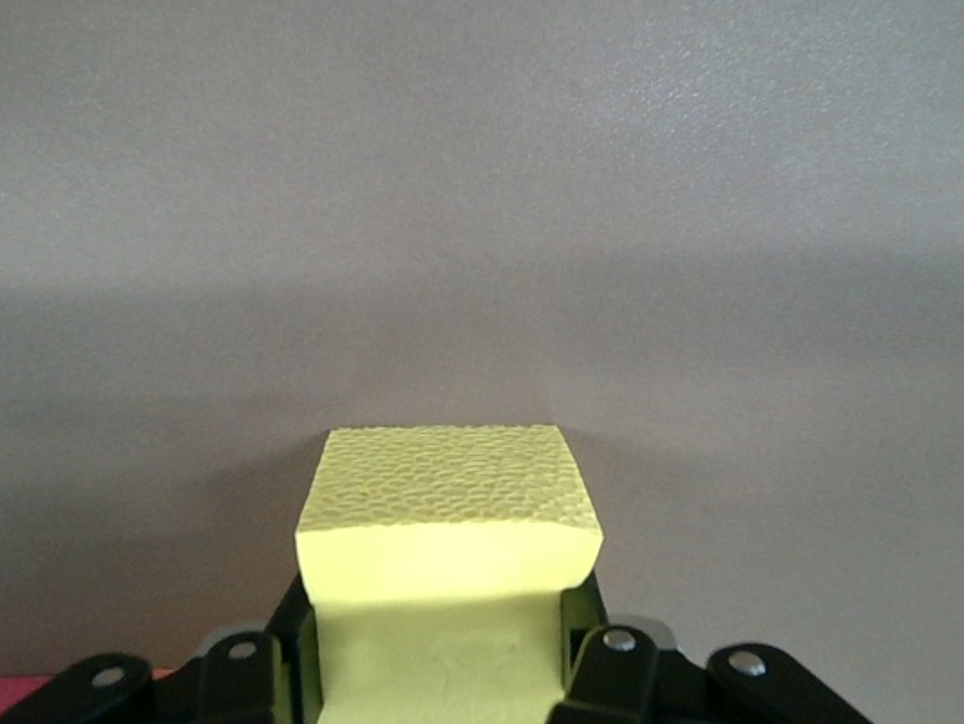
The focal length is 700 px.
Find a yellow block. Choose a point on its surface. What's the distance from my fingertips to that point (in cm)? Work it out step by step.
Where the fingertips would meet: pixel (448, 580), depth ≈ 16.4 cm
Yellow block: pixel (444, 538), depth ≈ 12.4 cm
Forward = object depth - fingertip depth = 12.4 - 16.4 = -4.0 cm
Right of the fingertips ≈ 0.2 cm
Down from the fingertips ≈ -2.2 cm
Distance = sqrt(forward^2 + right^2 + down^2) = sqrt((-4.0)^2 + 0.2^2 + (-2.2)^2) = 4.6 cm
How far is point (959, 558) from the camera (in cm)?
20.8
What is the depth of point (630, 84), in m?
0.176
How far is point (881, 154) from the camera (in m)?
0.185
